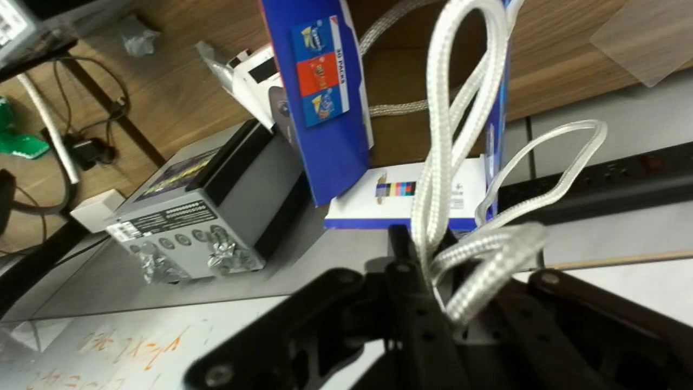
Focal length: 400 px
Q1. Is the spot at (569,281) in excess of 200 millimeters from the lens? Yes or no?
A1. No.

Q2. How far away from the viewer does the spot at (581,305) sit, in millimeters? Roughly is fine. Leave out the unit.
A2. 108

Q3. what depth is the spot at (398,354) at
Report lengths in millimeters. Roughly is fine. Leave out the unit.
A3. 90

